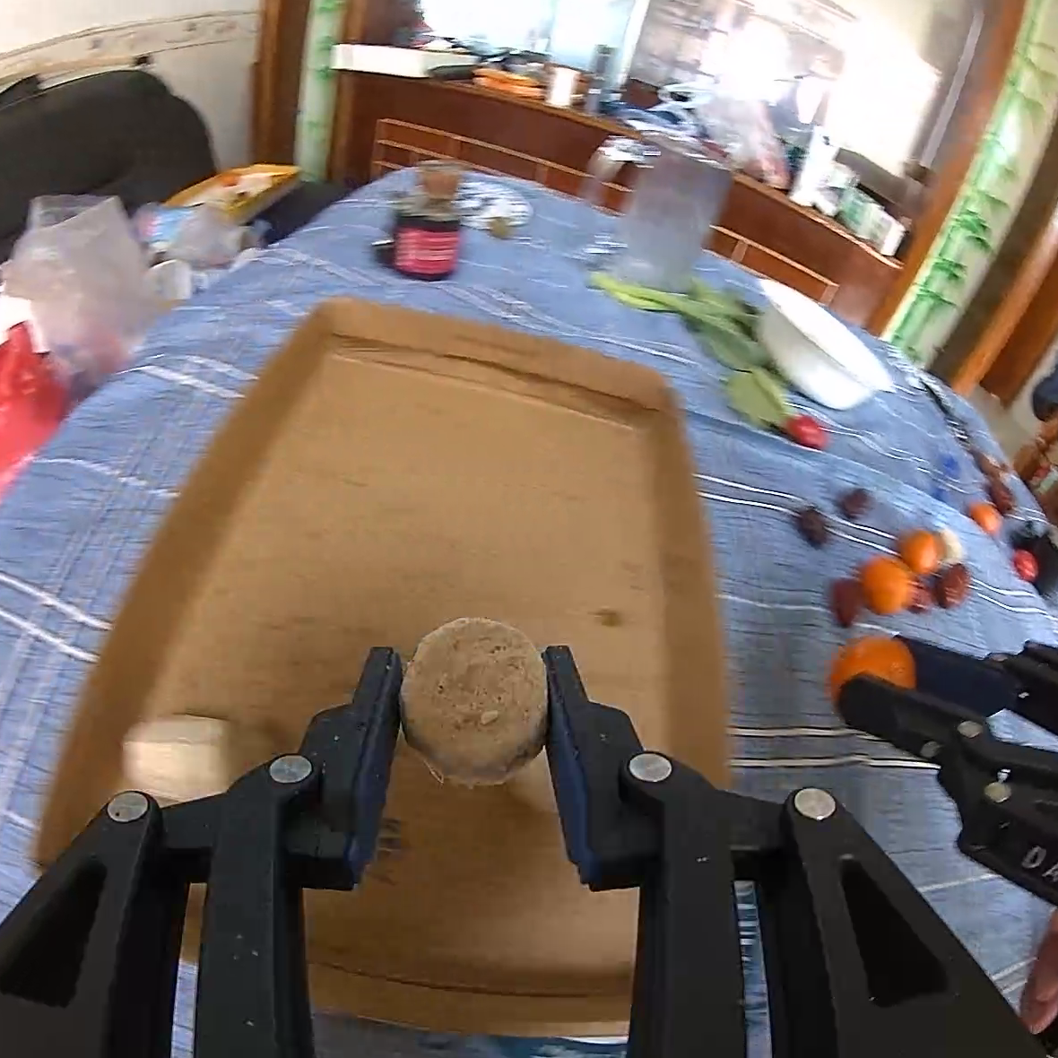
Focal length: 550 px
Operator: The cardboard tray is how far from the camera?
Robot: 25.4 centimeters
Operator: Distance of the round beige cake from the lens?
Robot: 9.5 centimeters
Operator: From this photo, how wide is the round beige cake?
Robot: 2.7 centimeters
